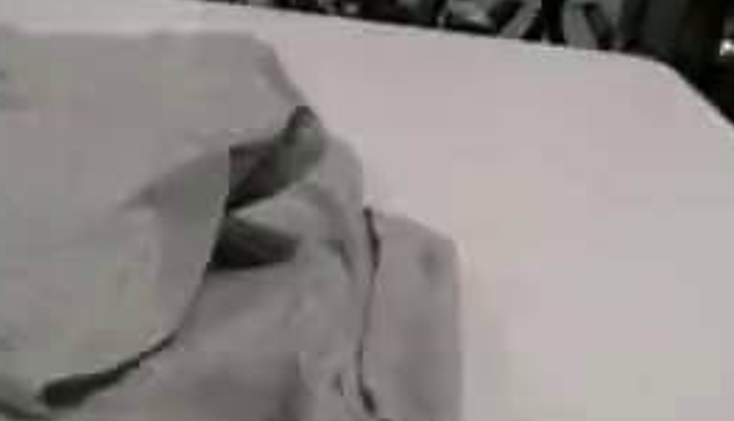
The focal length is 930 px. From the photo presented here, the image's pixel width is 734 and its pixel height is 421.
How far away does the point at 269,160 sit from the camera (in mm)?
357

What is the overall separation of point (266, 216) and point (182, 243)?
3.2cm

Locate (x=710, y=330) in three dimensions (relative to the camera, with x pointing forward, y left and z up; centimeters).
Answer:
(38.8, -14.2, -5.0)

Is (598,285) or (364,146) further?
(364,146)

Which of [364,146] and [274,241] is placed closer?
[274,241]

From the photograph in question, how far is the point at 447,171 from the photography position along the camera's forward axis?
485 mm

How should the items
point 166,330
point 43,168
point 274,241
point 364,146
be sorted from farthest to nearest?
1. point 364,146
2. point 43,168
3. point 274,241
4. point 166,330

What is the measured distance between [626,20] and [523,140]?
31.57 inches

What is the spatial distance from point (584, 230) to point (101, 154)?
0.751 feet

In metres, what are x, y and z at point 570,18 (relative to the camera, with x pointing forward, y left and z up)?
(1.470, -0.316, 0.297)

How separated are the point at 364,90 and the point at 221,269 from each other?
0.881 feet

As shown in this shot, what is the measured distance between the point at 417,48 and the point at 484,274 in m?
0.301

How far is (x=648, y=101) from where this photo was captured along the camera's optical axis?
2.105ft

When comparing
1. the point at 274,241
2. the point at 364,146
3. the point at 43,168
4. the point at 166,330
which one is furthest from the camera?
the point at 364,146

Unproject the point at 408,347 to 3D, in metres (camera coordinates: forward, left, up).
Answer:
(0.316, -0.014, -0.047)

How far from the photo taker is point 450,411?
30.1 centimetres

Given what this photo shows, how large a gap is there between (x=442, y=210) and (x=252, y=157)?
0.123 metres

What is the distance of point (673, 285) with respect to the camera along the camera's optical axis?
0.417 metres

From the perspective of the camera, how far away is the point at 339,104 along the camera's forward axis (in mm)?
542

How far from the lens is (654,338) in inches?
14.79

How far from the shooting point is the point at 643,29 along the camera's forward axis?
1.300m

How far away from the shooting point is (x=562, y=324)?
0.373 m

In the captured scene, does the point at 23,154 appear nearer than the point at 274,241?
No
